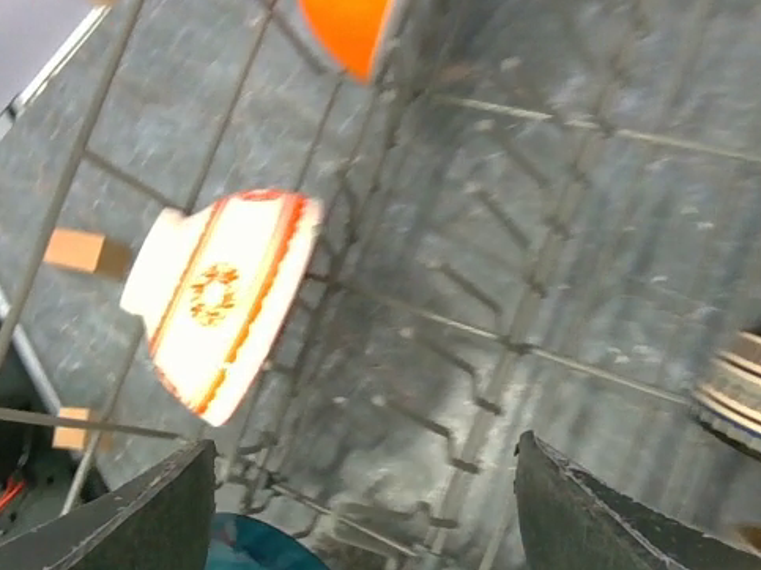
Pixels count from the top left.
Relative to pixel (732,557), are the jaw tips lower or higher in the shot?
Higher.
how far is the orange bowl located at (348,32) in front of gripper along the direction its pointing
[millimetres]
Roughly 227 mm.
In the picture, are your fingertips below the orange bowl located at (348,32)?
Yes.
